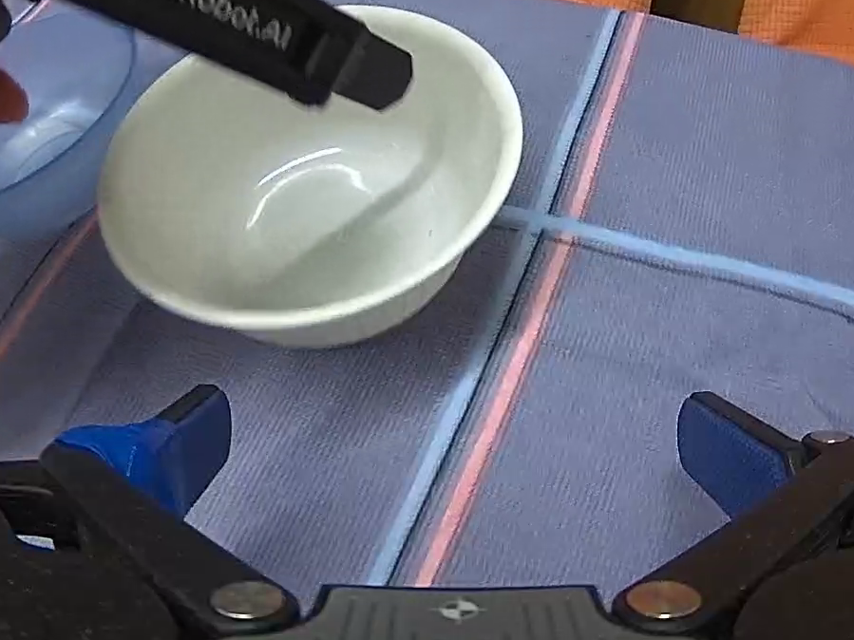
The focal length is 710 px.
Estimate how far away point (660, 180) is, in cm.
22.5
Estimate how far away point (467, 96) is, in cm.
19.7
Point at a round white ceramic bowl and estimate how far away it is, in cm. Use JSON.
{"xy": [312, 181], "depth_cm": 22.3}
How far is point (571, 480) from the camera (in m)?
0.168
